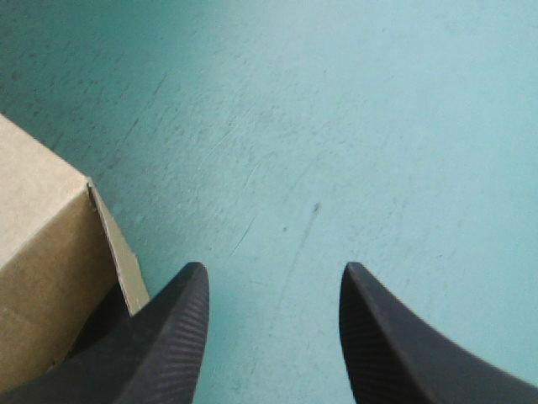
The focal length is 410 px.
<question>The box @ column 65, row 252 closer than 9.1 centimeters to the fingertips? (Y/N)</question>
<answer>N</answer>
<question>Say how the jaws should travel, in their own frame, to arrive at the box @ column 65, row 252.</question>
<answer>10.0 centimeters left, 3.1 centimeters down and 7.6 centimeters forward</answer>
